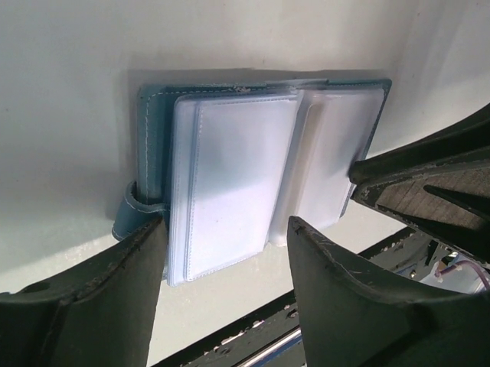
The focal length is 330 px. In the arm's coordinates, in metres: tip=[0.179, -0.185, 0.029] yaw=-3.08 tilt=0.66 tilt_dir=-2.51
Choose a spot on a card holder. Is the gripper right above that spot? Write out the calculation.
Card holder: at (149, 138)
Where the gripper would land: (213, 212)
Error right in the image ≈ -0.024 m
Error up in the image ≈ 0.043 m
Image right, in the arm's axes = (cos(yaw), sin(yaw)) = (cos(-3.08), sin(-3.08)) = (-0.998, -0.062)
Image up, in the arm's axes = (-sin(yaw), cos(yaw)) = (0.062, -0.998)
Move = error right * image right + error up * image up = -0.024 * (-0.998, -0.062) + 0.043 * (0.062, -0.998) = (0.027, -0.041) m
Target = tip + move = (0.179, -0.185) + (0.027, -0.041) = (0.206, -0.226) m
Distance to move = sqrt(0.027^2 + (-0.041)^2) = 0.049 m
Lined up (within 0.02 m)? 0.049 >= 0.02, so no
